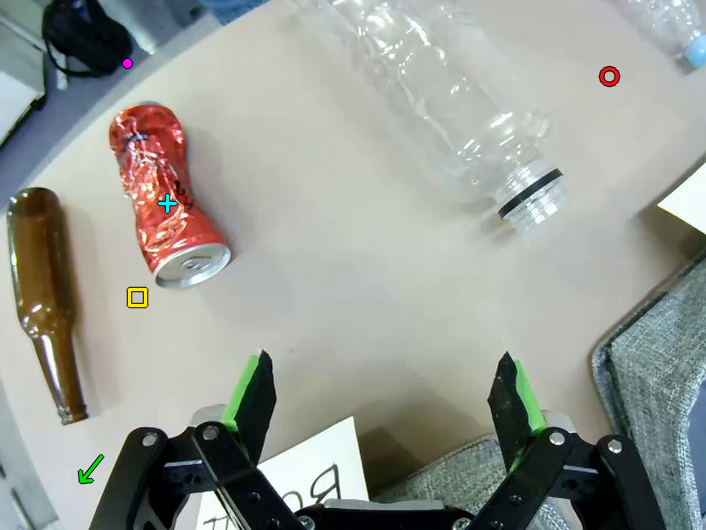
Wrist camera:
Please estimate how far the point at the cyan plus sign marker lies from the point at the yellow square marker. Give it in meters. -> 0.091 metres
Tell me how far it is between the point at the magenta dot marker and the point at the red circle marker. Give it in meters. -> 1.626 metres
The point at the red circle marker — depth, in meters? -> 0.232 metres
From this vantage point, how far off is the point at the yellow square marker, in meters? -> 0.271 metres
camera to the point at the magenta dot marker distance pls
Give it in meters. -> 1.248 metres
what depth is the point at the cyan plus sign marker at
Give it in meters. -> 0.225 metres
